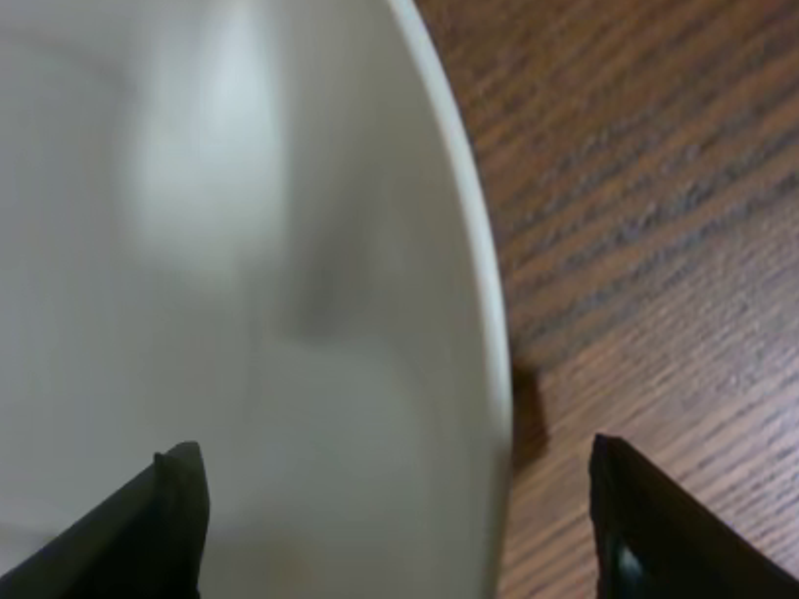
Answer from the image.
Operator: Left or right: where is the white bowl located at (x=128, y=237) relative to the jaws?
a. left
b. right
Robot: a. left
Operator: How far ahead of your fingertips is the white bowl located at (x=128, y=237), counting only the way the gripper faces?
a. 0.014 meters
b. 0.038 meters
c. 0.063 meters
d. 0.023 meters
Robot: b. 0.038 meters
